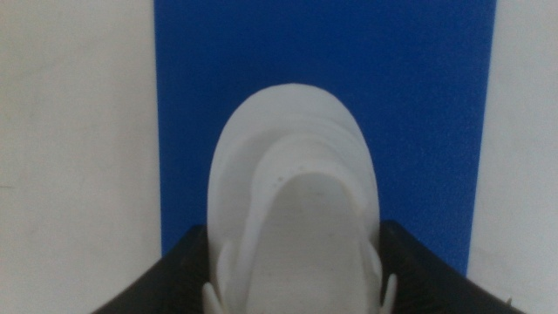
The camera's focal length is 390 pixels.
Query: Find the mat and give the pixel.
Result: x=418, y=104
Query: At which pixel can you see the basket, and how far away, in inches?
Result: I can't see the basket here.
